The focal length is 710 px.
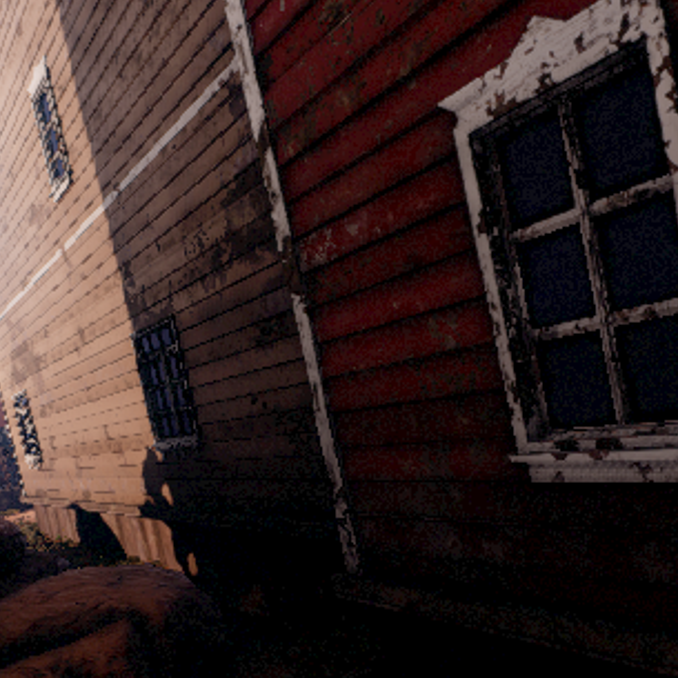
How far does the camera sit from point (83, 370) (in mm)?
11159

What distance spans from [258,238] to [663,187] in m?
4.24

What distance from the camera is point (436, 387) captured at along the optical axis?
3.58 metres

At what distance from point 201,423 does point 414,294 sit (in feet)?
16.1

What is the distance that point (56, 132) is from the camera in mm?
10454

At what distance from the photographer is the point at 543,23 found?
112 inches

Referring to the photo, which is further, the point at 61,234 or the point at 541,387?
the point at 61,234

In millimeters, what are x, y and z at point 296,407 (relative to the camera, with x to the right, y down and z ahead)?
(-384, 644, 6326)

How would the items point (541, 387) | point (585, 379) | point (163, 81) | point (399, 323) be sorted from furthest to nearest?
point (163, 81), point (585, 379), point (399, 323), point (541, 387)

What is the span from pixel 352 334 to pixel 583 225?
152 centimetres

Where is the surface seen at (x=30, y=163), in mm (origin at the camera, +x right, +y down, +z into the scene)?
(-4914, -2715, 11527)

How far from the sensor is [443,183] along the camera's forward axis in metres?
3.39

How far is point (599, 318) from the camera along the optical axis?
2886 millimetres

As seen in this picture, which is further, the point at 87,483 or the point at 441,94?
the point at 87,483

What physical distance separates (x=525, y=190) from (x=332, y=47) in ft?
8.02

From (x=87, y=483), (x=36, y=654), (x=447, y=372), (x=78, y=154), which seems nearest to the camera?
(x=447, y=372)

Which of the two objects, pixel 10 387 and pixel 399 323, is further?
pixel 10 387

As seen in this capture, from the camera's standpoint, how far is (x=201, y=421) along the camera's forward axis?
7.97 metres

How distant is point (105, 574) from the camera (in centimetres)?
624

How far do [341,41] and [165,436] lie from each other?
6454mm

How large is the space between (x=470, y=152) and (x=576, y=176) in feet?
1.62

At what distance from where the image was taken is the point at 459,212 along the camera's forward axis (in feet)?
11.0

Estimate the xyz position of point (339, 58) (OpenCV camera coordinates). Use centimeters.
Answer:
(-1, -140, 383)
